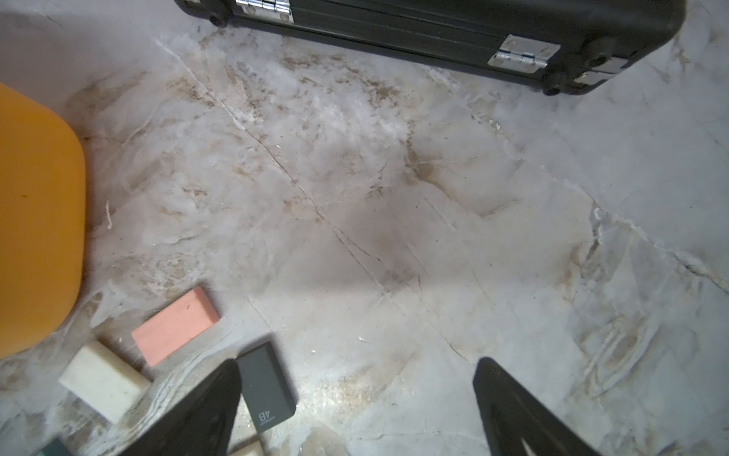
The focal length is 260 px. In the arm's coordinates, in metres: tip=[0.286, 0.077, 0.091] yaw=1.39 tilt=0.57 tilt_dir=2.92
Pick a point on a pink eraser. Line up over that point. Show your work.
Pink eraser: at (188, 315)
Going straight down, the gripper lands at: (357, 319)
Offset right in the image ~ -0.107 m
Offset up in the image ~ 0.005 m
Image right, in the arm's axes = (cos(yaw), sin(yaw)) = (cos(1.39), sin(1.39)) = (0.180, 0.984)
Image up, in the arm's axes = (-sin(yaw), cos(yaw)) = (-0.984, 0.180)
Move = offset right * image right + offset up * image up = -0.107 * (0.180, 0.984) + 0.005 * (-0.984, 0.180) = (-0.024, -0.104) m
Target = tip + move = (0.286, 0.077) + (-0.024, -0.104) = (0.262, -0.027) m
Distance to move = sqrt((-0.024)**2 + (-0.104)**2) = 0.107 m
Lined up before moving (within 0.02 m)? 0.107 >= 0.02, so no
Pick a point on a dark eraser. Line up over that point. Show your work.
Dark eraser: at (267, 393)
Going straight down, the gripper lands at: (357, 319)
Offset right in the image ~ -0.056 m
Offset up in the image ~ -0.039 m
Image right, in the arm's axes = (cos(yaw), sin(yaw)) = (cos(1.39), sin(1.39)) = (0.180, 0.984)
Image up, in the arm's axes = (-sin(yaw), cos(yaw)) = (-0.984, 0.180)
Move = offset right * image right + offset up * image up = -0.056 * (0.180, 0.984) + (-0.039) * (-0.984, 0.180) = (0.028, -0.062) m
Target = tip + move = (0.286, 0.077) + (0.028, -0.062) = (0.314, 0.015) m
Distance to move = sqrt(0.028**2 + (-0.062)**2) = 0.068 m
Lined up before moving (within 0.02 m)? 0.068 >= 0.02, so no
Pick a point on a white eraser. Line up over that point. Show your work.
White eraser: at (97, 376)
Going straight down, the gripper lands at: (357, 319)
Offset right in the image ~ -0.158 m
Offset up in the image ~ -0.028 m
Image right, in the arm's axes = (cos(yaw), sin(yaw)) = (cos(1.39), sin(1.39)) = (0.180, 0.984)
Image up, in the arm's axes = (-sin(yaw), cos(yaw)) = (-0.984, 0.180)
Move = offset right * image right + offset up * image up = -0.158 * (0.180, 0.984) + (-0.028) * (-0.984, 0.180) = (-0.001, -0.161) m
Target = tip + move = (0.286, 0.077) + (-0.001, -0.161) = (0.285, -0.084) m
Distance to move = sqrt((-0.001)**2 + (-0.161)**2) = 0.161 m
Lined up before moving (within 0.02 m)? 0.161 >= 0.02, so no
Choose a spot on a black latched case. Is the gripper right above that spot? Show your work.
Black latched case: at (558, 46)
Going straight down, the gripper lands at: (357, 319)
Offset right in the image ~ 0.115 m
Offset up in the image ~ 0.155 m
Image right, in the arm's axes = (cos(yaw), sin(yaw)) = (cos(1.39), sin(1.39)) = (0.180, 0.984)
Image up, in the arm's axes = (-sin(yaw), cos(yaw)) = (-0.984, 0.180)
Move = offset right * image right + offset up * image up = 0.115 * (0.180, 0.984) + 0.155 * (-0.984, 0.180) = (-0.132, 0.141) m
Target = tip + move = (0.286, 0.077) + (-0.132, 0.141) = (0.154, 0.218) m
Distance to move = sqrt((-0.132)**2 + 0.141**2) = 0.193 m
Lined up (within 0.02 m)? 0.193 >= 0.02, so no
